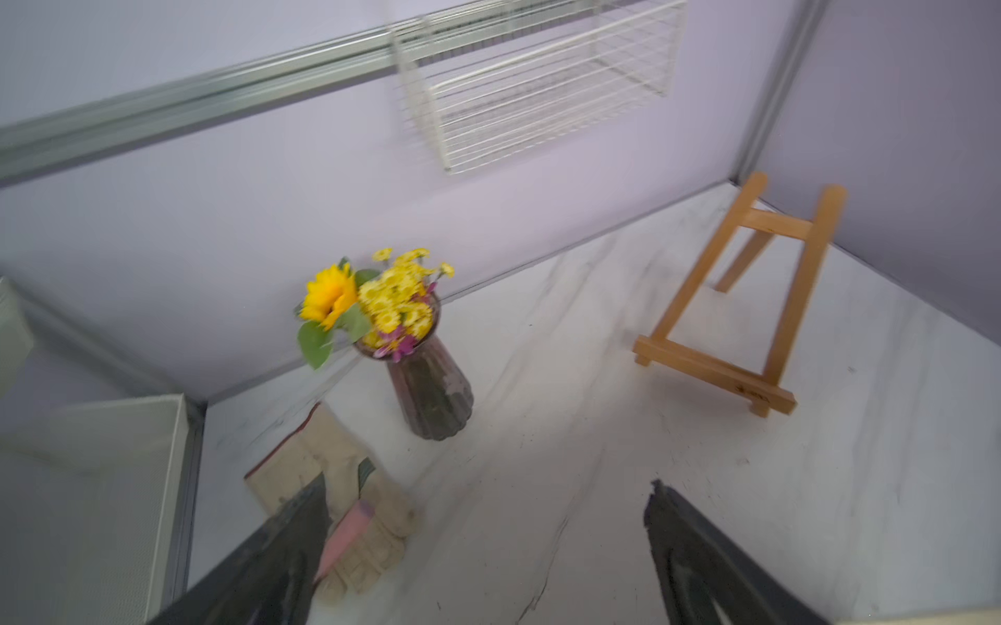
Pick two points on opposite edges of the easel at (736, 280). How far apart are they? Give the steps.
Actual span ≈ 24.5 cm
Edge pixels: (712, 384), (763, 173)
Apparent span = √((763 - 712)² + (384 - 173)²) = 217 px
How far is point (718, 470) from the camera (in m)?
0.443
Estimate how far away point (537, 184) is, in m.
0.616
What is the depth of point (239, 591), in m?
0.063
